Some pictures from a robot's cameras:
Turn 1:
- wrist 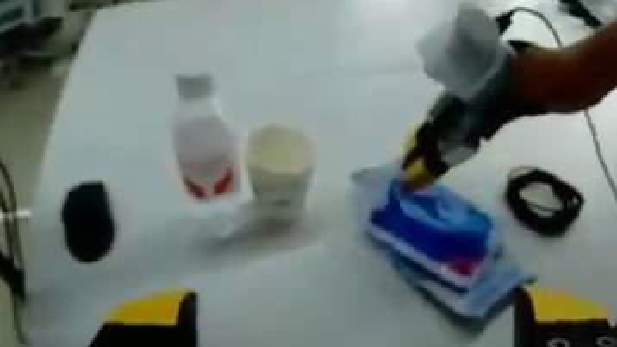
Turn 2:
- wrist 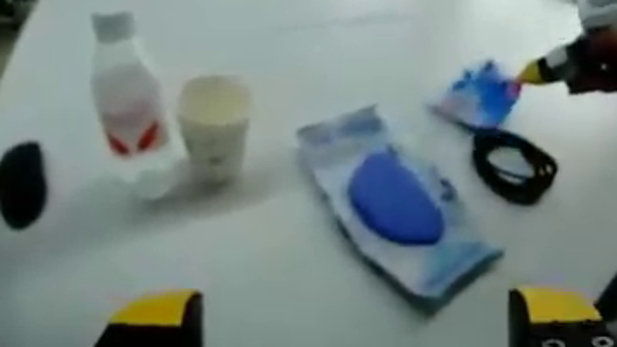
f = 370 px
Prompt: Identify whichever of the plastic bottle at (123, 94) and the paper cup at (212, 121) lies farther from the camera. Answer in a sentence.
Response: The paper cup is more distant.

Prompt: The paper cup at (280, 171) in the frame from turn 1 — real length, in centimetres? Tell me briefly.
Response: Around 9.4 cm, longest side.

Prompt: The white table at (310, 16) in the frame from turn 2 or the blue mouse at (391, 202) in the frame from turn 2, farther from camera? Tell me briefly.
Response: The white table.

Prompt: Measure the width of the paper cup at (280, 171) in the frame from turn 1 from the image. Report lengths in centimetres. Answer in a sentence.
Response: I'd say 6.1 cm.

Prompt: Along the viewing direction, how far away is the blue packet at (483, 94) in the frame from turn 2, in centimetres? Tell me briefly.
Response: 50.8 cm, roughly.

